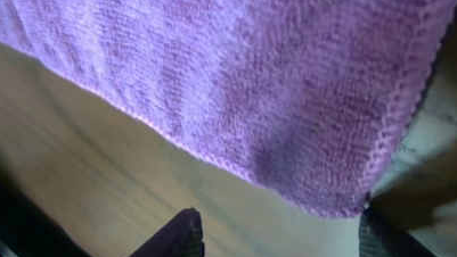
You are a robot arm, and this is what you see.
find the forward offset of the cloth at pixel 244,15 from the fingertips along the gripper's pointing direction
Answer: 13 millimeters.
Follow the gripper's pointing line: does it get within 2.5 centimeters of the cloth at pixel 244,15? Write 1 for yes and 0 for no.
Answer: 0
